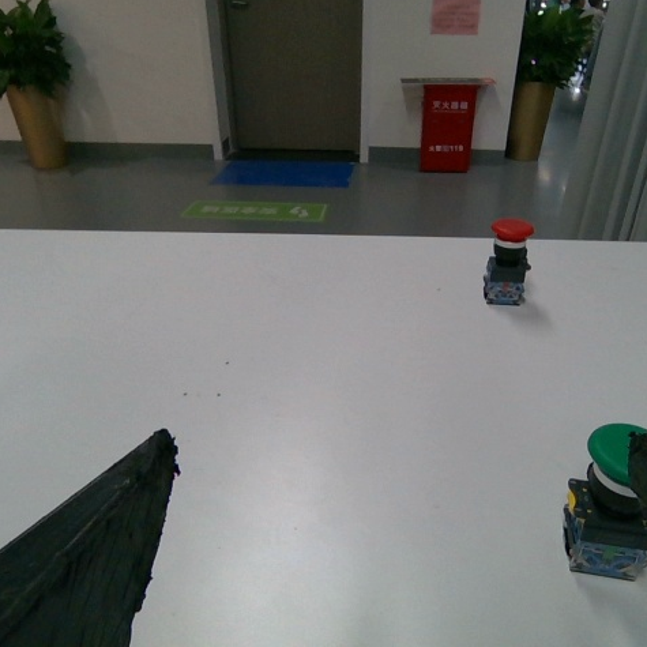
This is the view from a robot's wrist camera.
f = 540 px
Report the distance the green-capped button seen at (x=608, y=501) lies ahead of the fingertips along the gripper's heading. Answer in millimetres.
98 mm
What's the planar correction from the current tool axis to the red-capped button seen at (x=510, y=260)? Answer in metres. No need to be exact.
right by 0.14 m, then down by 0.12 m
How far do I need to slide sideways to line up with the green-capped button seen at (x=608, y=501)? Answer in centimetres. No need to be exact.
right by 11 cm
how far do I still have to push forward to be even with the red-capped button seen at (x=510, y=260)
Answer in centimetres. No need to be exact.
38 cm
